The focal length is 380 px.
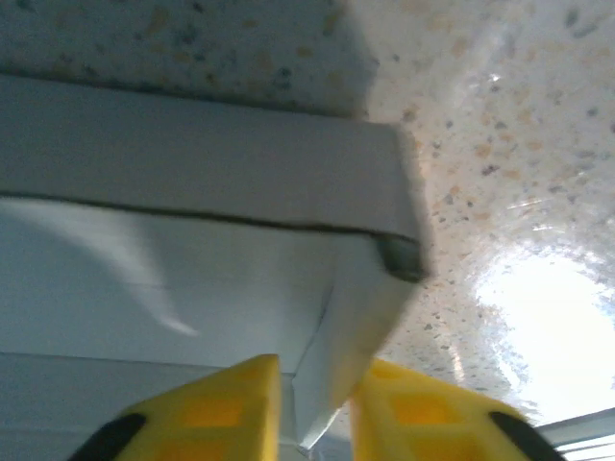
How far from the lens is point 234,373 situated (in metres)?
0.08

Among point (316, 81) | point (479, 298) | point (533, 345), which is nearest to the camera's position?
point (316, 81)

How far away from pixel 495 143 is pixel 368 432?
53mm

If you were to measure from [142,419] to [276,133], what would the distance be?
0.173 feet

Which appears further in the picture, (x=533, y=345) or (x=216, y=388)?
(x=533, y=345)

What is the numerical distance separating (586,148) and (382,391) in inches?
2.22

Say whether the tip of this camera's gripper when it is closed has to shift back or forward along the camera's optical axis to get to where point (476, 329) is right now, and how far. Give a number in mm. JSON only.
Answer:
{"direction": "forward", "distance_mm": 27}

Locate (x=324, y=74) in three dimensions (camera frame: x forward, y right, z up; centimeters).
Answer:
(5.8, 0.2, 2.5)

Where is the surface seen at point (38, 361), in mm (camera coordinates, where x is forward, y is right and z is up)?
(162, -117, -55)

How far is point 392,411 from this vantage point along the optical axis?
0.07 meters

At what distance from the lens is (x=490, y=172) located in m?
0.07

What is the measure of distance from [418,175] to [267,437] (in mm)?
55

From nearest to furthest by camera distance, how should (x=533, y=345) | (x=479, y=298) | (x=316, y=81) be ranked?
(x=316, y=81) < (x=479, y=298) < (x=533, y=345)

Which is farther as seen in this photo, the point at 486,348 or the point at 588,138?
the point at 486,348

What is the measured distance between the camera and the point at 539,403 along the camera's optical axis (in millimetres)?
173

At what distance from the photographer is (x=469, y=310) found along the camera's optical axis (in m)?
0.11

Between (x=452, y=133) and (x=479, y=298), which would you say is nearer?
(x=452, y=133)

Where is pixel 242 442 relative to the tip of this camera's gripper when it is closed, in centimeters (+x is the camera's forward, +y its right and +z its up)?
(-3.7, -1.1, 0.3)

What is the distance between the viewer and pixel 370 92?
0.06 m

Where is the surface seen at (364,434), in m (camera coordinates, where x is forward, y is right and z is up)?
(0.063, 0.009, -0.034)

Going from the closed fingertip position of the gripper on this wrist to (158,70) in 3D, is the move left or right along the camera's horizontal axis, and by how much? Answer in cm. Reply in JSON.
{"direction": "left", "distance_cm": 2.5}

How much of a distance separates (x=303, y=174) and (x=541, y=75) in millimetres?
38

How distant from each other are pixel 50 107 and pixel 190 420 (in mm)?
59

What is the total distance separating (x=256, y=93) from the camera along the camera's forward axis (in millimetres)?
61

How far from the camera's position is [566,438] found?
21.3 centimetres

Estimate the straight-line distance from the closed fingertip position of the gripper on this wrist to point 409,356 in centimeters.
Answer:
6.2

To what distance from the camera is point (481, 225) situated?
0.267 ft
